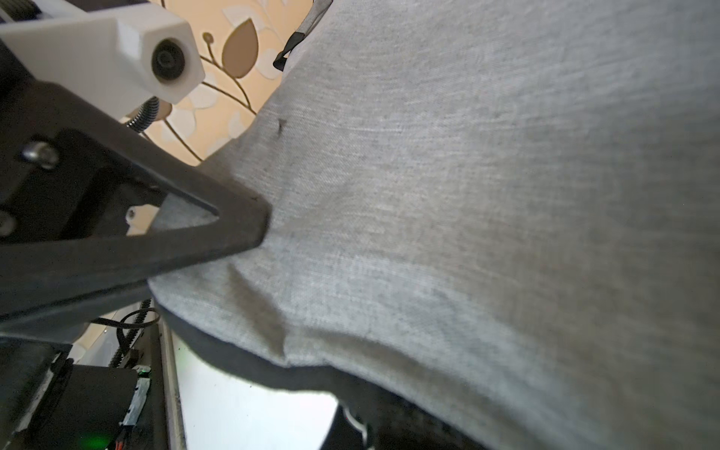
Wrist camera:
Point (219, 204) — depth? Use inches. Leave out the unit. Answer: 3.6
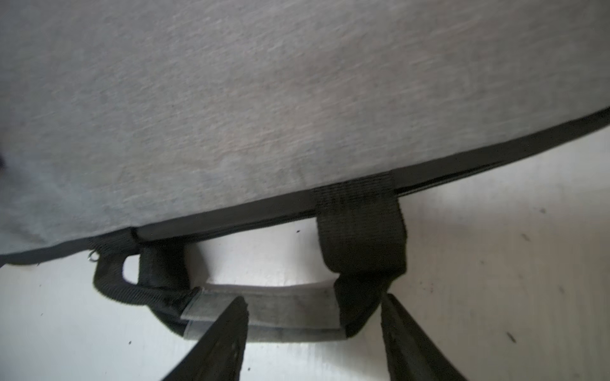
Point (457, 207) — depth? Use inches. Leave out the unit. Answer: 4.6
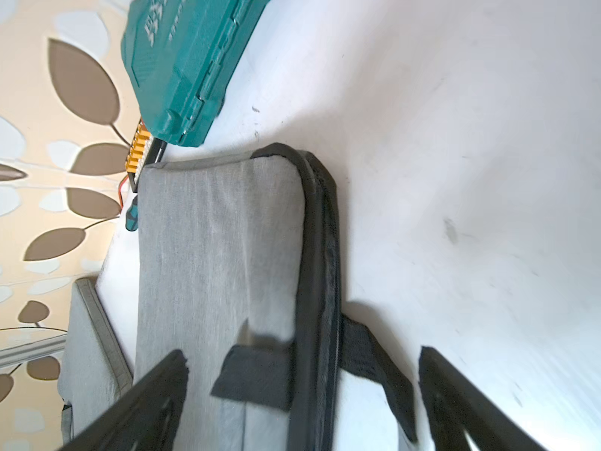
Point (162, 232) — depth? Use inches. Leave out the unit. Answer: 11.9
